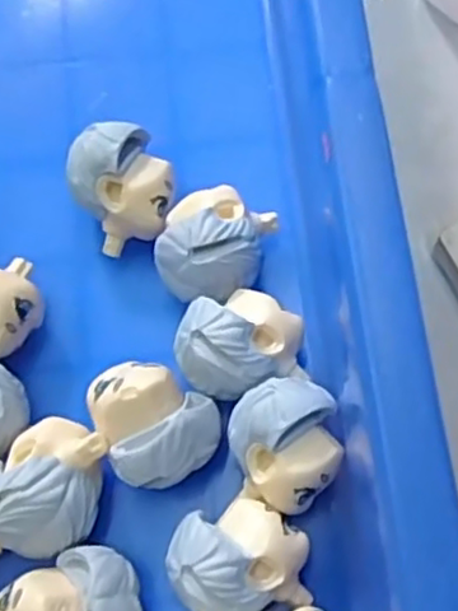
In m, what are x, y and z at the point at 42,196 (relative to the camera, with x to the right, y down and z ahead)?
(-0.047, -0.027, 0.210)

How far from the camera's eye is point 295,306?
19.2 centimetres

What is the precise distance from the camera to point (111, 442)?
6.51 inches

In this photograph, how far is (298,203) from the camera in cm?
20.3

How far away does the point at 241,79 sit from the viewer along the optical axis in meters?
0.218

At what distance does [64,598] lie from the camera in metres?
0.154

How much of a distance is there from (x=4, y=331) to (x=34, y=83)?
0.251 ft

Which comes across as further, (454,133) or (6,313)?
(454,133)

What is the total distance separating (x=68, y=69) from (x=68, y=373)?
8.4 centimetres

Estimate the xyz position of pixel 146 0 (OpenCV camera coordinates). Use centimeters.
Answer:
(-2.2, -8.3, 22.8)

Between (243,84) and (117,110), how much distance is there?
3.4 cm

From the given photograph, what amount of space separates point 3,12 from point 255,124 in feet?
0.254

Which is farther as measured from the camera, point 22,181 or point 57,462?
point 22,181

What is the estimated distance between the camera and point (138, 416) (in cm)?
16.4

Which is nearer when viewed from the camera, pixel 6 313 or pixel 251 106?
pixel 6 313

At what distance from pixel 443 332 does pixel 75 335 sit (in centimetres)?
8.9

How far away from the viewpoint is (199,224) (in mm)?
176

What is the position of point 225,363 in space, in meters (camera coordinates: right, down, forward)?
(0.000, 0.012, 0.166)

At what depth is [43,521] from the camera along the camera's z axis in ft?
0.532

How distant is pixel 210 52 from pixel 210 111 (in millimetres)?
19

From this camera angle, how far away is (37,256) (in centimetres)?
20.4
